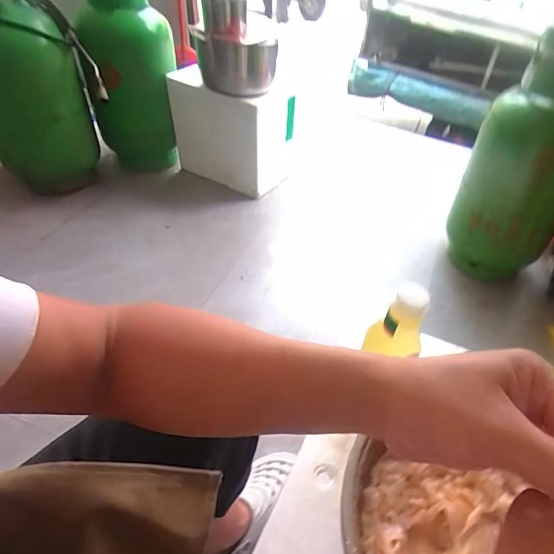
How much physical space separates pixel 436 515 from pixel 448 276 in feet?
3.561

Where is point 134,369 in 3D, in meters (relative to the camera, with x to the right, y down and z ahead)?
(-0.100, 0.066, 0.299)

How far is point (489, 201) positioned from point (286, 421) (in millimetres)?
1129

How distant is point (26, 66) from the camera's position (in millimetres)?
1317

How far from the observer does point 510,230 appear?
118.0cm

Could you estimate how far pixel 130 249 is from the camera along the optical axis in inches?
60.94

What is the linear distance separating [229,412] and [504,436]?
0.174 meters

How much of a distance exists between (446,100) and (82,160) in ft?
6.373

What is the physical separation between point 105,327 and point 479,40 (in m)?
2.429

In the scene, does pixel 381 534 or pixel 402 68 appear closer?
pixel 381 534

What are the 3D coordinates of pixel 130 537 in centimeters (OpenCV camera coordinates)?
(-12.7, 22.8, 36.2)

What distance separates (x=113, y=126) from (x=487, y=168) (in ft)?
4.377

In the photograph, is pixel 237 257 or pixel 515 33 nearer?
pixel 237 257

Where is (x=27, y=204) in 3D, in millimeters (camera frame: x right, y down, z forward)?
(-932, -270, 1661)

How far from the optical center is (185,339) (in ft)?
0.983

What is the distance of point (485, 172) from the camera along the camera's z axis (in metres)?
1.137

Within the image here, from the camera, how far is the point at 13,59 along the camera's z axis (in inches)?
50.80

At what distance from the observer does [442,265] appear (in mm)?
1371

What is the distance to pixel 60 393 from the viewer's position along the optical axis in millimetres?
295

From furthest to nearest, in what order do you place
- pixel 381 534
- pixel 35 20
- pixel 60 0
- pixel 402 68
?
pixel 402 68, pixel 60 0, pixel 35 20, pixel 381 534

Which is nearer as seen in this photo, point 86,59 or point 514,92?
point 514,92

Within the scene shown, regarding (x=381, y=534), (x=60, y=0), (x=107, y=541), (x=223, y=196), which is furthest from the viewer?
(x=60, y=0)

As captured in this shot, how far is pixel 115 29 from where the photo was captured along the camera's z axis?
1532 mm
